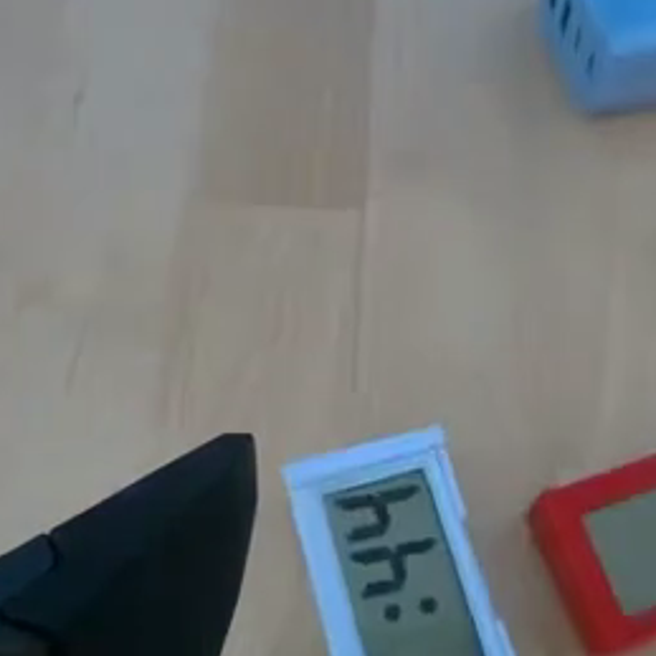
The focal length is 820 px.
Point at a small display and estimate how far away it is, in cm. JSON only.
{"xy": [409, 601], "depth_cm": 17.7}
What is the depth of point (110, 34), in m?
0.251
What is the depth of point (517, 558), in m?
0.185
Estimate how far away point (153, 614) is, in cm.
7.4
